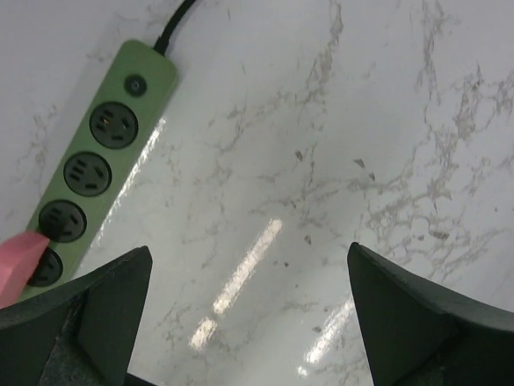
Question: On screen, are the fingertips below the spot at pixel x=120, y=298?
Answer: No.

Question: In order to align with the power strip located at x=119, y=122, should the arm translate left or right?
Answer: Left, I think.

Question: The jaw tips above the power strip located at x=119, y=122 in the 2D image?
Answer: No.

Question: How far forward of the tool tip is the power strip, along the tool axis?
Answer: Approximately 145 mm.

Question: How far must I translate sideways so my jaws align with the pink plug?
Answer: Something like 162 mm left.

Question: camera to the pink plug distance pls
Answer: Close to 231 mm.

